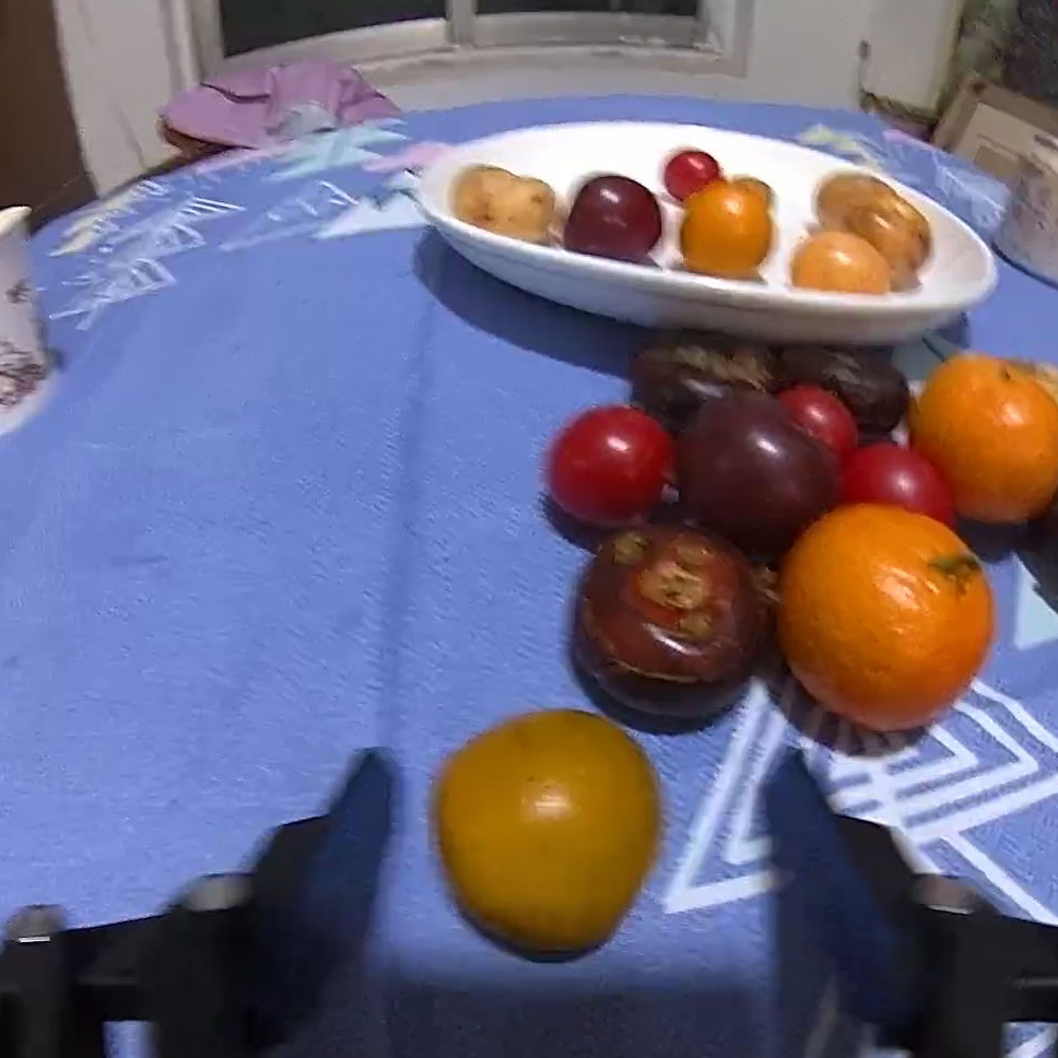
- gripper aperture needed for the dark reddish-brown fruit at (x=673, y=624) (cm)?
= 3.8
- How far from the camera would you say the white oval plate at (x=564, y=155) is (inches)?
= 12.3
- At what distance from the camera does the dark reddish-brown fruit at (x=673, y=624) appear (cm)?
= 12.4
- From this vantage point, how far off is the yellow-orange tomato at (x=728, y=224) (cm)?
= 21.2
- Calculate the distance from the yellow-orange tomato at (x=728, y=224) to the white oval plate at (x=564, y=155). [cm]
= 15.9
